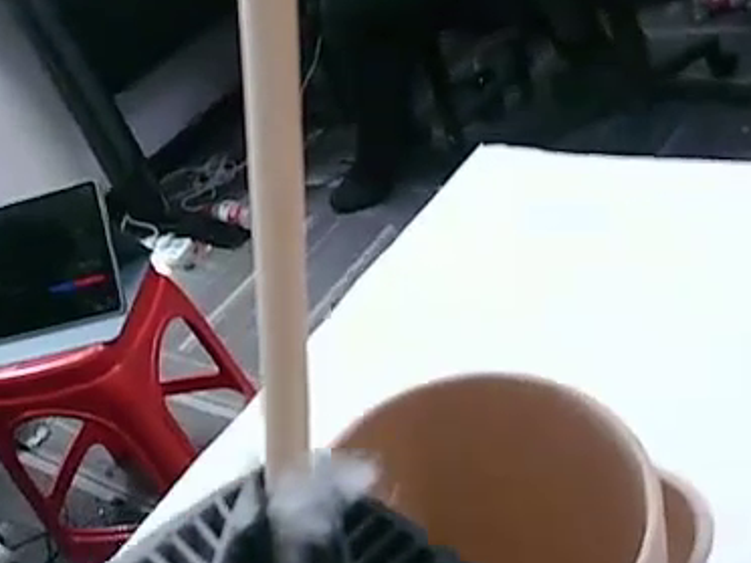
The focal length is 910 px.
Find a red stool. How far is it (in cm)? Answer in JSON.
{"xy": [110, 388], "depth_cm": 117.8}
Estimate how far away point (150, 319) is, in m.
1.25
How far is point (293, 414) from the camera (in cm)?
12.2
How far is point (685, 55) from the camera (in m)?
1.97
